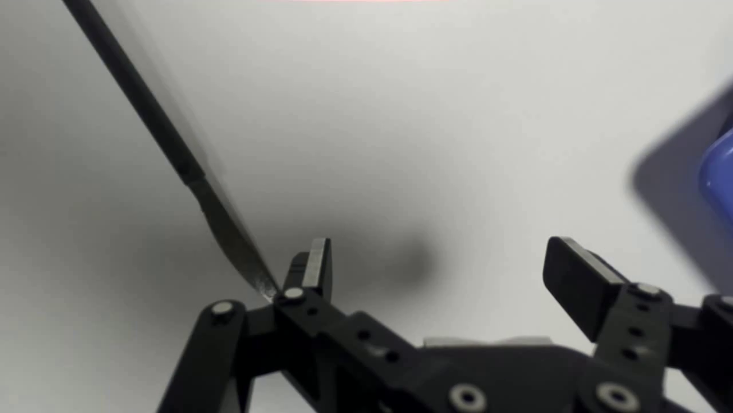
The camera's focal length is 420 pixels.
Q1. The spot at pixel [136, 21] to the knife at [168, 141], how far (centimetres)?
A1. approx 6.3 centimetres

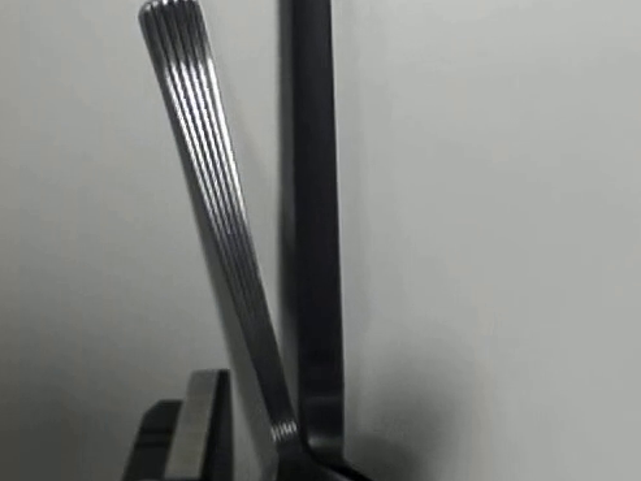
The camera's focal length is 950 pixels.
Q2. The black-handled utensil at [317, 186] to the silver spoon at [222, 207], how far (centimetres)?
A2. approx 2.4 centimetres

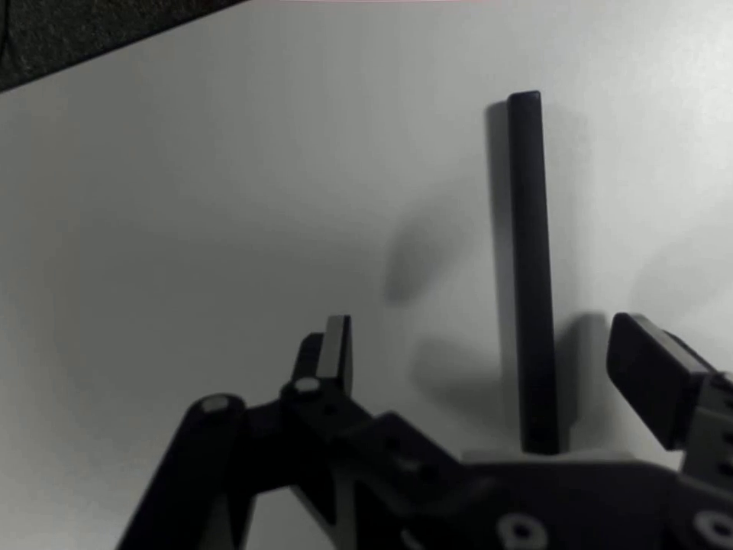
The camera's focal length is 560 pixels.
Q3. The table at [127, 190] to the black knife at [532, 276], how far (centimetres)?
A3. approx 13.6 centimetres

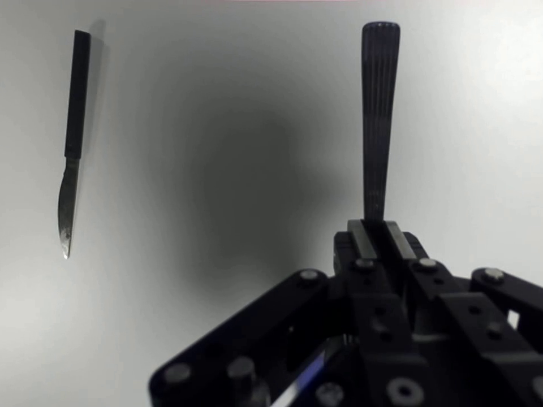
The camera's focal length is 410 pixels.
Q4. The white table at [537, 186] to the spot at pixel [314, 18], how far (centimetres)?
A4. approx 21.2 centimetres

